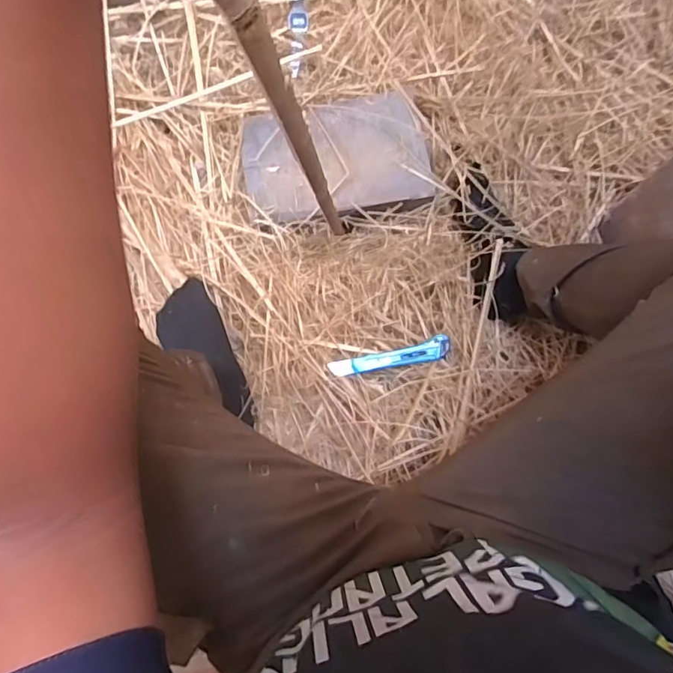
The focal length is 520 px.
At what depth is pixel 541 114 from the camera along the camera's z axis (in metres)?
0.872

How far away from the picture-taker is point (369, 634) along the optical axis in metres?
0.304

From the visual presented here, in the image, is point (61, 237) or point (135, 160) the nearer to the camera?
point (61, 237)

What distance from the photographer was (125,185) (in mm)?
829

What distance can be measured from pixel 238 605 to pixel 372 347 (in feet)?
1.468

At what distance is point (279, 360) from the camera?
0.764 meters

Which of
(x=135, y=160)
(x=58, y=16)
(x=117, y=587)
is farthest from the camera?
(x=135, y=160)

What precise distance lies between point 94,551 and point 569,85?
3.178 ft

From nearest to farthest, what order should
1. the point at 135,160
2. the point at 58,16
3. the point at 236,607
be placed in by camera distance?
1. the point at 58,16
2. the point at 236,607
3. the point at 135,160

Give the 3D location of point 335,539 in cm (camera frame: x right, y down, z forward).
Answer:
(-0.2, 17.0, 43.7)

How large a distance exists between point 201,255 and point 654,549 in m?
0.679

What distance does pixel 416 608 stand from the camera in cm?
32.5

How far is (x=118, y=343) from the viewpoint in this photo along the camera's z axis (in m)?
0.198

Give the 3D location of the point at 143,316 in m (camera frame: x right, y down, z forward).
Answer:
(-0.304, -0.032, 0.801)

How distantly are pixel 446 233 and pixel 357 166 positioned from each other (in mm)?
174

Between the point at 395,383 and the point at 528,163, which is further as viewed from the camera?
the point at 528,163

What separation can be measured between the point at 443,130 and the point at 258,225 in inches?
13.26

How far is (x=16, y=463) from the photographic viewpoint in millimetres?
176

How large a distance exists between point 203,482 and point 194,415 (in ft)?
0.166

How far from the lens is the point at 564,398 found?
1.564ft

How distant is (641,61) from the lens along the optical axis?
0.915 metres

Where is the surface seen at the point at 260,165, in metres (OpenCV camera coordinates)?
(-0.116, -0.259, 0.783)

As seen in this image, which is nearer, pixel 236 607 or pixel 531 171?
pixel 236 607
